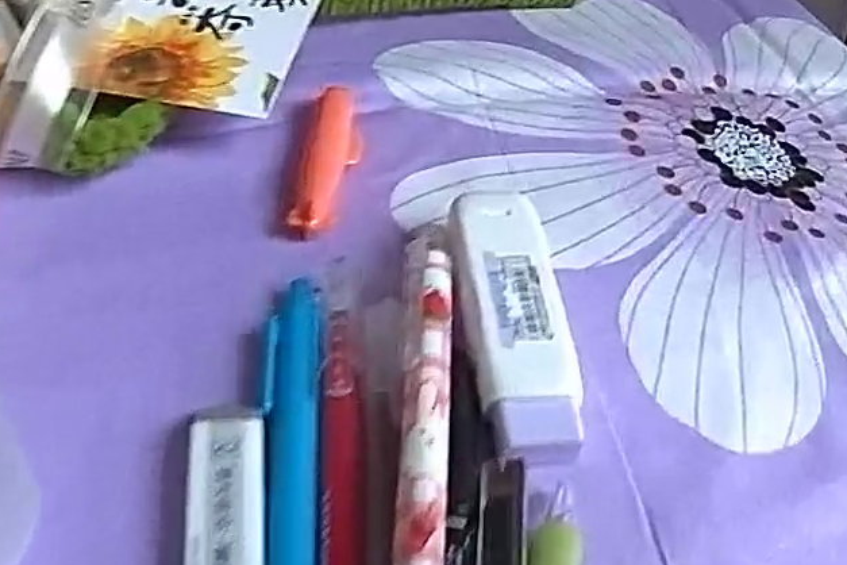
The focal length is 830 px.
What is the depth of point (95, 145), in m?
0.240
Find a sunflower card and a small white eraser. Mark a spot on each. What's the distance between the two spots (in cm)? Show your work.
Sunflower card: pixel (206, 26), depth ≈ 26.9 cm
Small white eraser: pixel (226, 539), depth ≈ 17.2 cm
Gap in the image plane ≈ 15.7 cm
Depth gap = 26.9 − 17.2 = 9.7 cm
Total distance = √(gap in the image plane² + depth gap²) = √(15.7² + 9.7²) = 18.5 cm
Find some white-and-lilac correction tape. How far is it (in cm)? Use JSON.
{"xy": [516, 330], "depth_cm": 19.3}
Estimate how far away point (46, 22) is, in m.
0.231
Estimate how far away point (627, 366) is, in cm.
20.4
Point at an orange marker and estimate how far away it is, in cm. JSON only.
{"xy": [323, 161], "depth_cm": 24.5}
